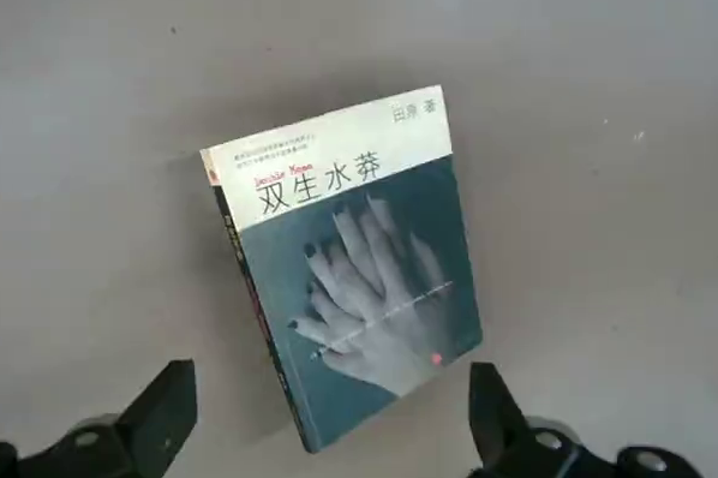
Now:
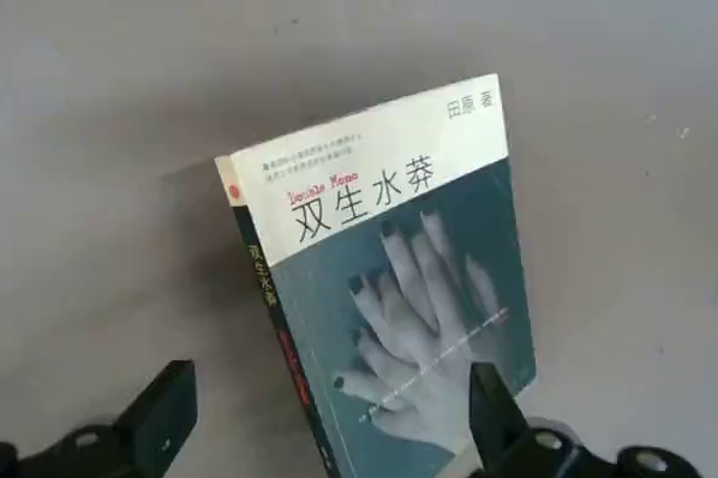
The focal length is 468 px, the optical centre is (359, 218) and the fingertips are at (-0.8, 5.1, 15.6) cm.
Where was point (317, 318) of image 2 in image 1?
[276, 273]
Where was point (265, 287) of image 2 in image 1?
[236, 247]
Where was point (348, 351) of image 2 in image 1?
[302, 301]
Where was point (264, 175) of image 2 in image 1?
[235, 164]
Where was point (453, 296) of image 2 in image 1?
[398, 266]
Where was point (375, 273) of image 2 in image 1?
[327, 242]
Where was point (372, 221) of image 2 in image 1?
[325, 202]
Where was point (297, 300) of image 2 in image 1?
[259, 258]
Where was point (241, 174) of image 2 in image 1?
[217, 163]
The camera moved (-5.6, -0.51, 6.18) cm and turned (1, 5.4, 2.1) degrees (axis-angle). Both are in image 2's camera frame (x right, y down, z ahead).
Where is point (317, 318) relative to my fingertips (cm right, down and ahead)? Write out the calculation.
Match in image 1: (276, 273)
Lens distortion: small
With the camera's turn undone = (276, 273) rotated by (-1, -5.4, -2.1) degrees = (232, 286)
Disparity in x = 232 - 317 = -85 px
Pixels from centre = 232 - 359 = -127 px
Depth = (focal length * move right - pixels from centre * move ahead) / disparity = (468 * (-5.6) - (-127) * 6.18) / (-85) = (-2620.8 - (-784.86)) / (-85) = -1835.94 / (-85) = 21.6 cm
Right of the camera = (x - centre x) * depth / focal length = (317 - 359) * 21.6 / 468 = -1.9 cm
Down from the camera = (y - centre y) * depth / focal length = (318 - 218) * 21.6 / 468 = 4.6 cm
Offset = (right, down, depth) - fingertips = (-1.9, 4.6, 21.6) - (-0.8, 5.1, 15.6) = (-1.1, -0.5, 6.0) cm
Is that point where the fingertips would close? no
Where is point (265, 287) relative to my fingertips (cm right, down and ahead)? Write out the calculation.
Match in image 1: (236, 247)
Lens distortion: small
With the camera's turn undone = (236, 247) rotated by (-1, -5.4, -2.1) degrees = (189, 262)
Disparity in x = 189 - 265 = -76 px
Pixels from centre = 189 - 359 = -170 px
Depth = (focal length * move right - pixels from centre * move ahead) / disparity = (468 * (-5.6) - (-170) * 6.18) / (-76) = (-2620.8 - (-1050.6)) / (-76) = -1570.2 / (-76) = 20.7 cm
Right of the camera = (x - centre x) * depth / focal length = (265 - 359) * 20.7 / 468 = -4.2 cm
Down from the camera = (y - centre y) * depth / focal length = (287 - 218) * 20.7 / 468 = 3.1 cm
Offset = (right, down, depth) - fingertips = (-4.2, 3.1, 20.7) - (-0.8, 5.1, 15.6) = (-3.4, -2.0, 5.1) cm
Is that point where the fingertips would close? no
